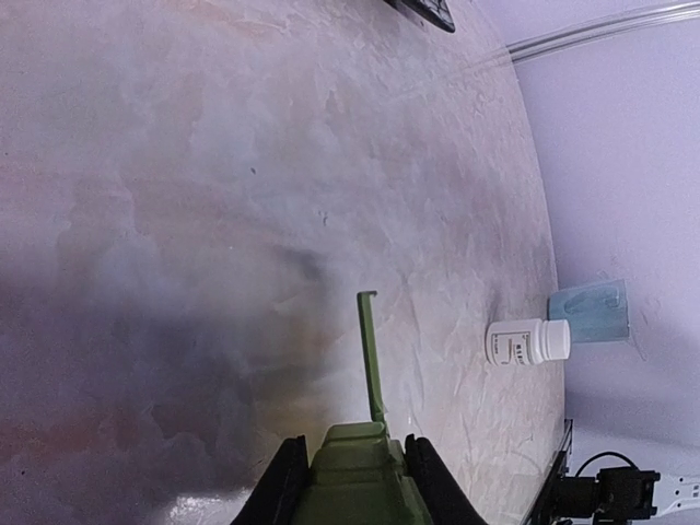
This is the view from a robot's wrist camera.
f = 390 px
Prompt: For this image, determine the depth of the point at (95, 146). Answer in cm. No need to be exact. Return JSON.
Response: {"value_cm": 8}

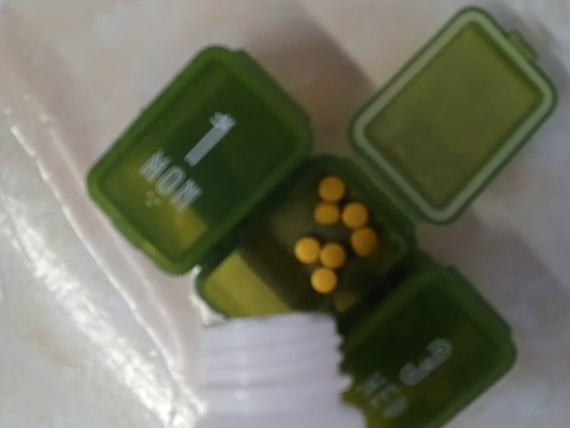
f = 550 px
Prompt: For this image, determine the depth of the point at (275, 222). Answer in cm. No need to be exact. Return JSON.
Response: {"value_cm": 11}

